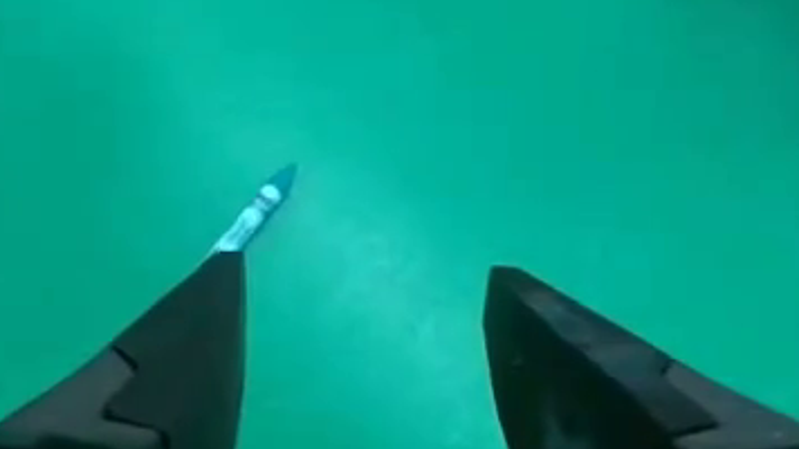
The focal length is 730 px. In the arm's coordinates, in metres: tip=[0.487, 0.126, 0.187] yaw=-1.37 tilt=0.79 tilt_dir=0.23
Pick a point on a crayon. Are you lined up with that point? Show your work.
Crayon: at (250, 212)
Where the gripper would land if lowered vertically: (335, 418)
Gap right in the image ≈ -0.032 m
Gap up in the image ≈ 0.075 m
Image right, in the arm's axes = (cos(yaw), sin(yaw)) = (cos(-1.37), sin(-1.37)) = (0.199, -0.980)
Image up, in the arm's axes = (-sin(yaw), cos(yaw)) = (0.980, 0.199)
Move = gap right × image right + gap up × image up = -0.032 × (0.199, -0.980) + 0.075 × (0.980, 0.199) = (0.067, 0.046) m
New position = tip + move = (0.487, 0.126) + (0.067, 0.046) = (0.554, 0.172) m
Distance to move = √(0.067² + 0.046²) = 0.081 m
Lined up (within 0.02 m)? 0.081 ≥ 0.02, so no
